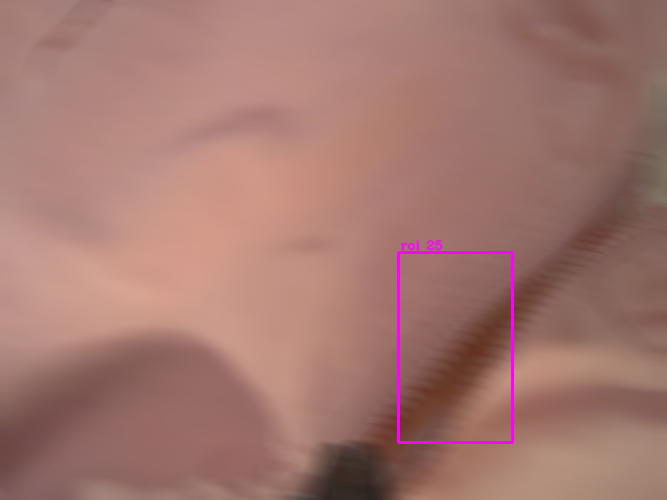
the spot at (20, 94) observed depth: 174 millimeters
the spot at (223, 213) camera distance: 156 millimeters
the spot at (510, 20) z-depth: 145 millimeters
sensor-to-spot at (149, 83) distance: 162 millimeters
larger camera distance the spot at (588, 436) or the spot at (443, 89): The spot at (443, 89)
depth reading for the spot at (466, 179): 139 millimeters
